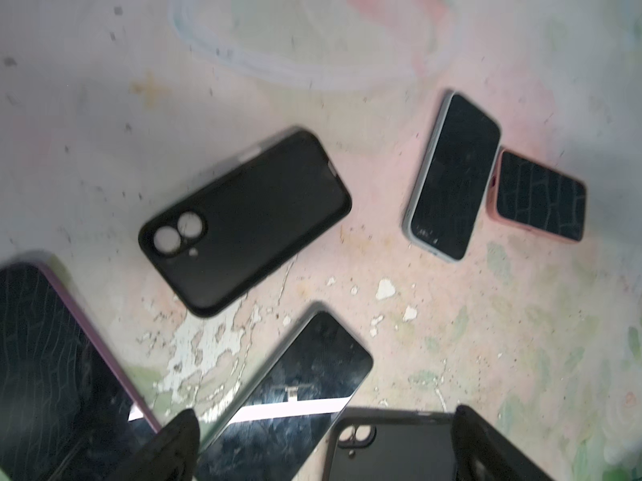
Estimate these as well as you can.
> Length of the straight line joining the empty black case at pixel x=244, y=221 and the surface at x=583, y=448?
approximately 492 millimetres
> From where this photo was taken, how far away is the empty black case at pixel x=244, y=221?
approximately 204 millimetres
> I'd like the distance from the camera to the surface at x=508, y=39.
approximately 321 millimetres
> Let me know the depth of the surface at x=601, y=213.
approximately 365 millimetres
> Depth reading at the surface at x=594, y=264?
approximately 354 millimetres
